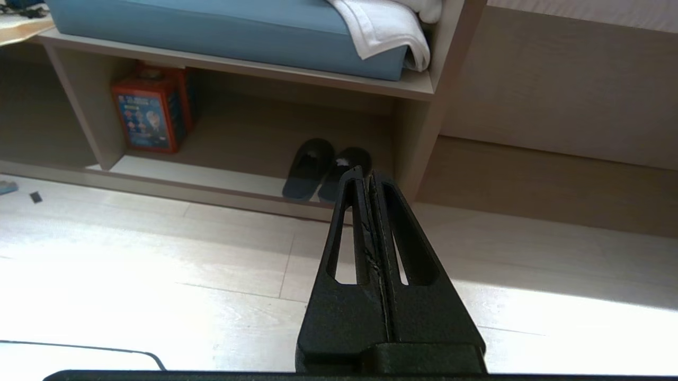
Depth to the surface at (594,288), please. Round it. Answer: It's about 0.93m away.
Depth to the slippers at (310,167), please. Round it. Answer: It's about 1.00m away.
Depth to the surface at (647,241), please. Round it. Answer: It's about 1.08m away.
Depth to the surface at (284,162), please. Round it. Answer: It's about 1.04m away.
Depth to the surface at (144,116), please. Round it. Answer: It's about 0.93m away.
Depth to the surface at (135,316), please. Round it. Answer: It's about 0.73m away.
